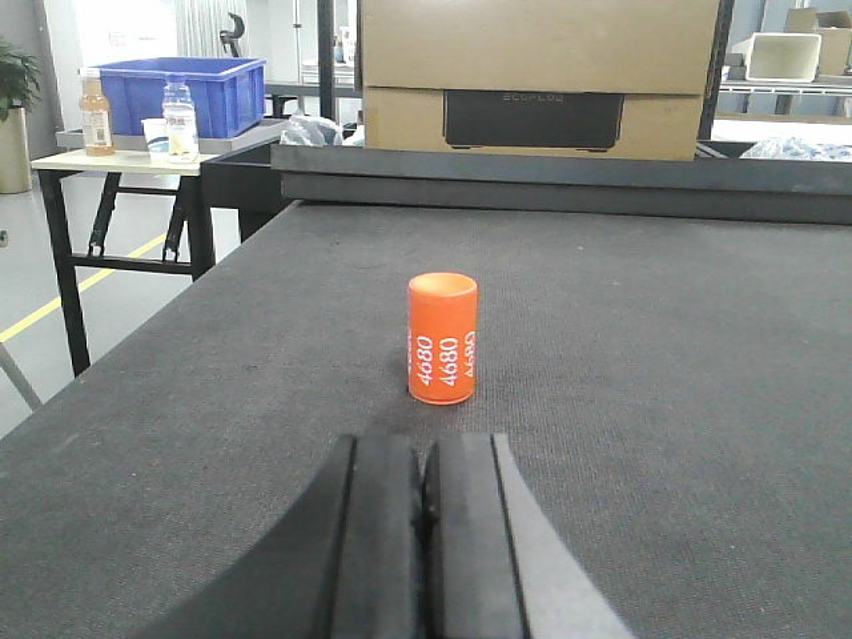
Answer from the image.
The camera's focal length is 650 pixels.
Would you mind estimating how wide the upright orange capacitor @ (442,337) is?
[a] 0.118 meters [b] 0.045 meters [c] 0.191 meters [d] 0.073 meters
[b] 0.045 meters
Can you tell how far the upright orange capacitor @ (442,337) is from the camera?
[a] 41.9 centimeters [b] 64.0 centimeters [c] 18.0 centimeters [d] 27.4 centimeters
[a] 41.9 centimeters
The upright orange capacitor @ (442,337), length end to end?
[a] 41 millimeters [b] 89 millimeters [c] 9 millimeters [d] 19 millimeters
[b] 89 millimeters
